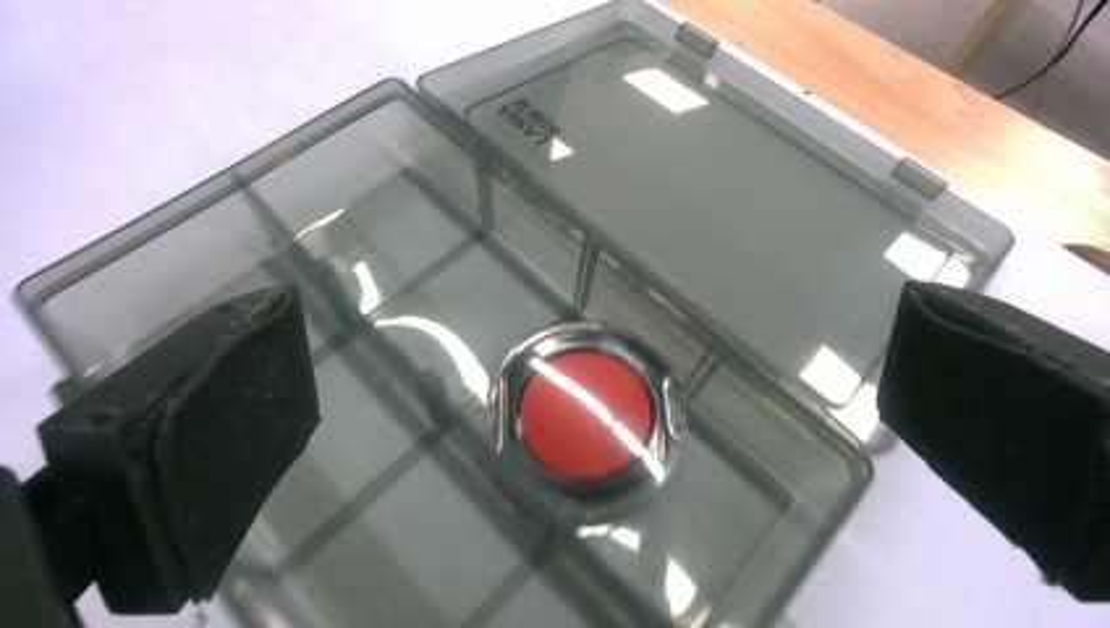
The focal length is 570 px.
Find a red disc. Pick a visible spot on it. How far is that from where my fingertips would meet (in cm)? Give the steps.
Where the fingertips would meet: at (599, 346), depth ≈ 11.2 cm
Red disc: at (585, 399), depth ≈ 17.8 cm
Ahead = object depth − fingertip depth = 17.8 − 11.2 = 6.6 cm
Right of the fingertips ≈ 0.1 cm
Down from the fingertips ≈ 2.0 cm
Distance = √(ahead² + right² + down²) = √(6.6² + 0.1² + 2.0²) = 6.9 cm
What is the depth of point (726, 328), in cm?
20.5
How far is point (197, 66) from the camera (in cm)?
26.0
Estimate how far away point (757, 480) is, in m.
0.180
